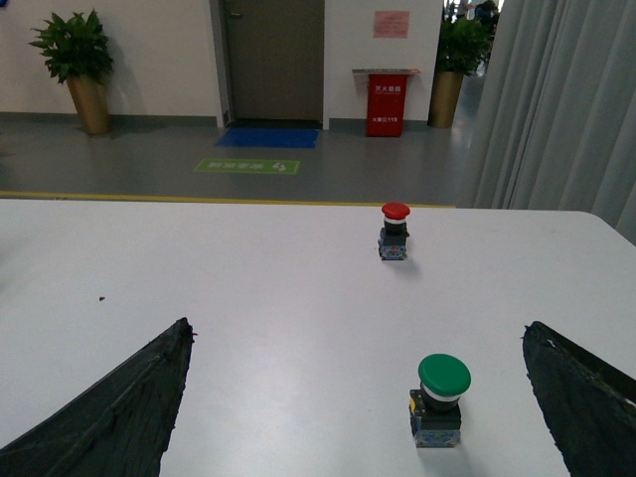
Break down the path from the hand to the green button at (439,397) into its three gripper-frame parts. Measure in cm.
Answer: Move the gripper 7.9 cm to the right, 16.9 cm down and 11.4 cm forward.
